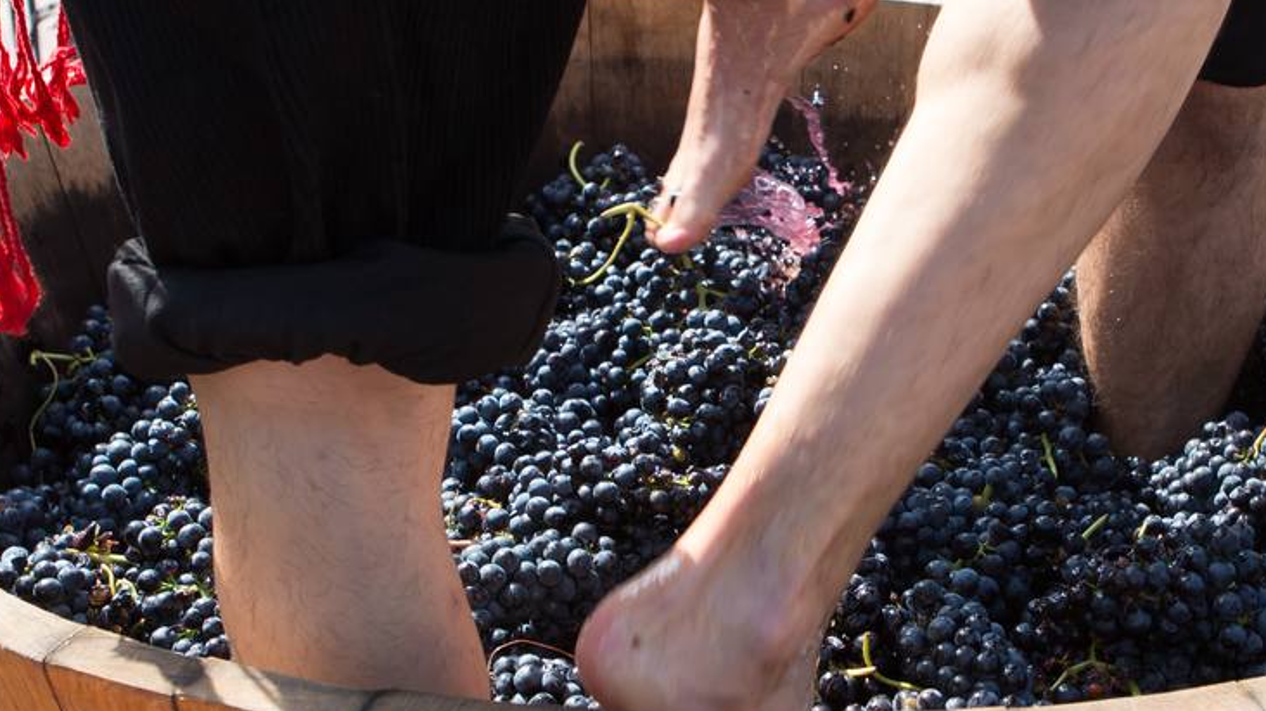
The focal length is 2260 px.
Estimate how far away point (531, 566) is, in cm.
144.8
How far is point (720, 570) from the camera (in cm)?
112.1
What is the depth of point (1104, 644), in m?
1.448
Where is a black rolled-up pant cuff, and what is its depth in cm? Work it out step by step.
Pixel: (341, 308)
Opposite edges: (113, 319), (556, 294)
Span in pixels = sqrt((556 - 113)**2 + (319 - 294)**2) = 444 px
Actual span ~ 21.4 cm
Distance = focal length * actual span / span in pixels = 2260 * 21.4 / 444 = 108.9 cm
